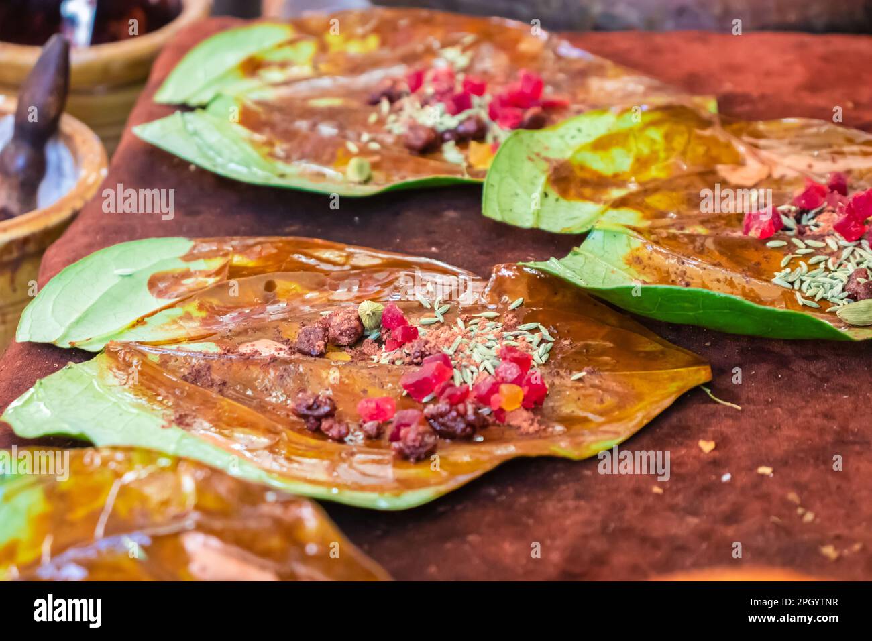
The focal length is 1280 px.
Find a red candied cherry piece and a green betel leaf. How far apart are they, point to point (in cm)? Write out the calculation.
Red candied cherry piece: at (424, 379), depth: about 25.6 cm
Green betel leaf: at (263, 368), depth: about 26.5 cm
Offset in the image plane: about 3.4 cm
Depth offset = 26.5 - 25.6 = 0.9 cm
Total distance = sqrt(offset in the image plane^2 + depth offset^2) = sqrt(3.4^2 + 0.9^2) = 3.5 cm
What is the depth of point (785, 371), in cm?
27.1
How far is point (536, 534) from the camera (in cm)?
23.7
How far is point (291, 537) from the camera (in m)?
0.229
